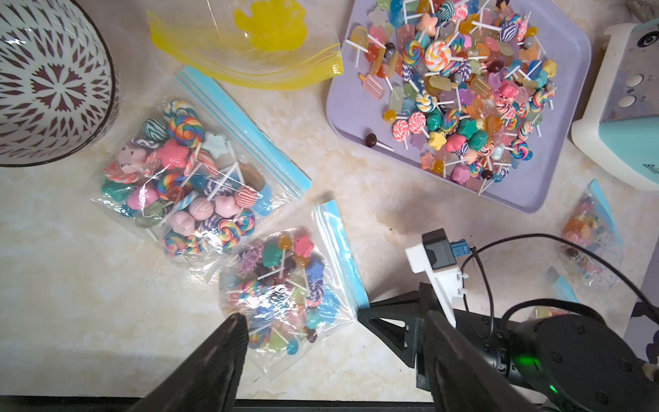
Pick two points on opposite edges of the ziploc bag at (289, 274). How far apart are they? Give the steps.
Real size ~ 14.5 cm
Endpoints: (266, 235), (326, 337)
Size in the image = sqrt((326 - 266)**2 + (337 - 235)**2) = 118 px
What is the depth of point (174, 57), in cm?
20.7
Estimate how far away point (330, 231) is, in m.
0.27
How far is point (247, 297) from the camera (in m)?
0.25
